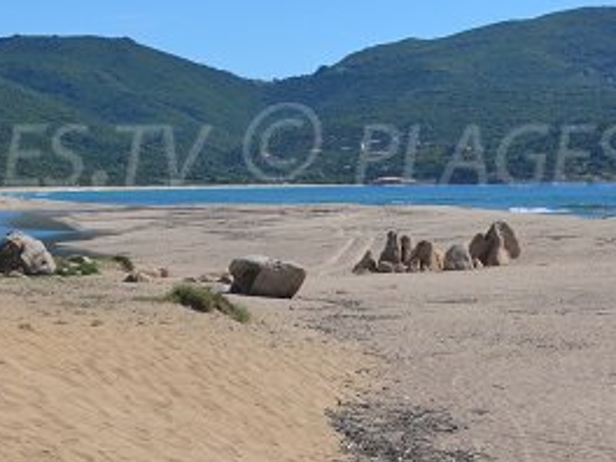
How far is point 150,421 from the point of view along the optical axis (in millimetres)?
13273

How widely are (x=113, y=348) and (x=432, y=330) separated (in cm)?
819

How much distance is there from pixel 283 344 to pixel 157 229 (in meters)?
48.2

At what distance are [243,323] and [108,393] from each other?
7241 mm

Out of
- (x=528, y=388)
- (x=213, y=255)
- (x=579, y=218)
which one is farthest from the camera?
(x=579, y=218)

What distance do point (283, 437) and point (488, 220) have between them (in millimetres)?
54635

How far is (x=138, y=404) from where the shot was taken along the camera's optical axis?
14115 mm

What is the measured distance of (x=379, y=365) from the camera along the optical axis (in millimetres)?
19408

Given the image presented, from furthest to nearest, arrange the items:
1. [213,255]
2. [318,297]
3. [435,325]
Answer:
[213,255]
[318,297]
[435,325]

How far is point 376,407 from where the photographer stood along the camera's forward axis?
16010mm

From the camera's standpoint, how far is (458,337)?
73.4 feet

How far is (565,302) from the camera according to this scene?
27.5 m

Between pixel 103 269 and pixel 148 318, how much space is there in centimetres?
1488

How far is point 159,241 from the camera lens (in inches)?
2251

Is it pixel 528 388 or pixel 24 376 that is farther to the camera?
pixel 528 388

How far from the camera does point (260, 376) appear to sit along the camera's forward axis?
652 inches

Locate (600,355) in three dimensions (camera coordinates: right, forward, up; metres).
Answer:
(4.33, 19.54, -1.85)

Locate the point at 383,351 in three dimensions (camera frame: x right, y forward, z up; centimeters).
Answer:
(119, 2087, -189)

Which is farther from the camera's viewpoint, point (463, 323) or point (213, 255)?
point (213, 255)

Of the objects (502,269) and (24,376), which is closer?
(24,376)

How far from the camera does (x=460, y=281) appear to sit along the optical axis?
34030 mm

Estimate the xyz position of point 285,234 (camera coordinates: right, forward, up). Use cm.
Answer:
(-101, 6118, -16)

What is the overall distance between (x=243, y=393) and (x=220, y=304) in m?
6.87
